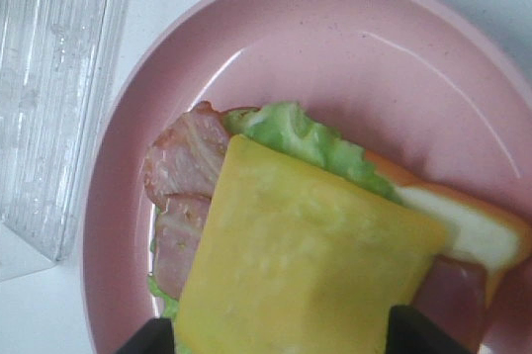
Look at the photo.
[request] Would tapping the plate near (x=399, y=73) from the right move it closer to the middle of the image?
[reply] Yes
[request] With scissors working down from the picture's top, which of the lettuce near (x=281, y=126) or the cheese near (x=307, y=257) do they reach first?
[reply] The lettuce
